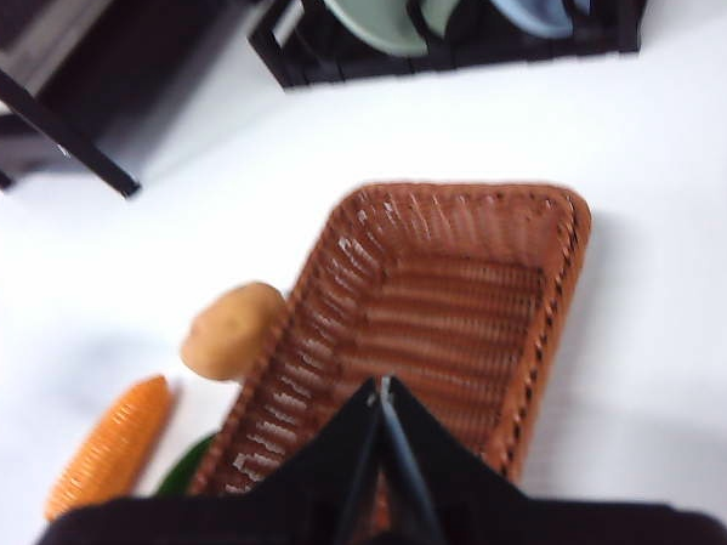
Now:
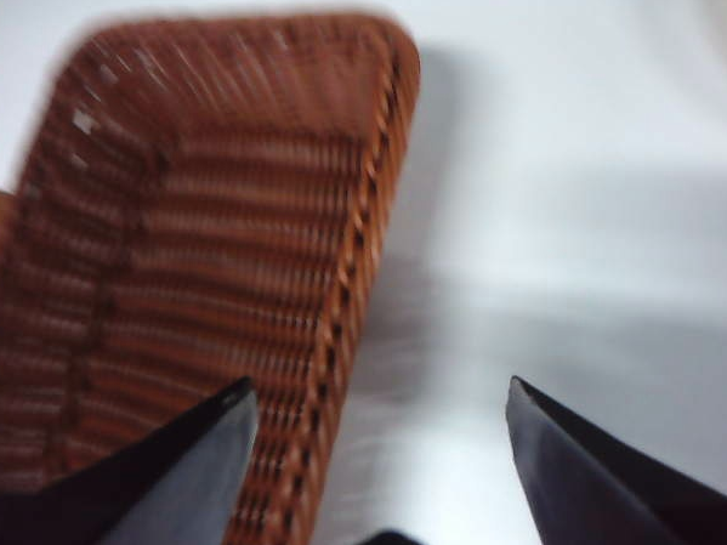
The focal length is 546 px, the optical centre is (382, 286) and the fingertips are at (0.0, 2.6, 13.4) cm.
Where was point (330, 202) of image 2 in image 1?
[511, 308]
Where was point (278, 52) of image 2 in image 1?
[486, 207]
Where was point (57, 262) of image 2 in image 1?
[314, 330]
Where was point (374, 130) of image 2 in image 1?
[558, 256]
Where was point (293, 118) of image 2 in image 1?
[485, 251]
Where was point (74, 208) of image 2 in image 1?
[329, 297]
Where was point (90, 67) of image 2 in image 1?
[354, 210]
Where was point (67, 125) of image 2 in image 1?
[334, 244]
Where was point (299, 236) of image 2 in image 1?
[486, 330]
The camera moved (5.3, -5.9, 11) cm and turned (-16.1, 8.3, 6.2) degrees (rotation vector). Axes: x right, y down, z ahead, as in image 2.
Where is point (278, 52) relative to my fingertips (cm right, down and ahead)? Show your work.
Same point in image 1: (486, 207)
Lens distortion: small
Corrected for the turn = (486, 207) rotated by (16.1, -8.3, -6.2) degrees = (392, 34)
Shift in x = 392 - 278 = 114 px
Pixels from centre = 392 - 382 = 10 px
Depth = (focal length * move right - pixels from centre * move ahead) / shift = (546 * 5.3 - 10 * 11) / 114 = (2893.8 - 110) / 114 = 2783.8 / 114 = 24.4 cm
Right of the camera = (x - centre x) * depth / focal length = (278 - 382) * 24.4 / 546 = -4.6 cm
Down from the camera = (y - centre y) * depth / focal length = (52 - 286) * 24.4 / 546 = -10.5 cm
From the fingertips = (right, down, depth) - fingertips = (-4.6, -10.5, 24.4) - (0.0, 2.6, 13.4) = (-4.6, -13.1, 11.0) cm
Would the fingertips close on that exact spot? no
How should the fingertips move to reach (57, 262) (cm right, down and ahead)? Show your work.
Same point in image 1: (314, 330)
Lens distortion: small
Corrected for the turn = (314, 330) rotated by (16.1, -8.3, -6.2) degrees = (226, 186)
Shift in x = 226 - 57 = 169 px
Pixels from centre = 226 - 382 = -156 px
Depth = (focal length * move right - pixels from centre * move ahead) / shift = (546 * 5.3 - (-156) * 11) / 169 = (2893.8 - (-1716)) / 169 = 4609.8 / 169 = 27.3 cm
Right of the camera = (x - centre x) * depth / focal length = (57 - 382) * 27.3 / 546 = -16.2 cm
Down from the camera = (y - centre y) * depth / focal length = (262 - 286) * 27.3 / 546 = -1.2 cm
From the fingertips = (right, down, depth) - fingertips = (-16.2, -1.2, 27.3) - (0.0, 2.6, 13.4) = (-16.2, -3.8, 13.9) cm
Would the fingertips close on that exact spot? no
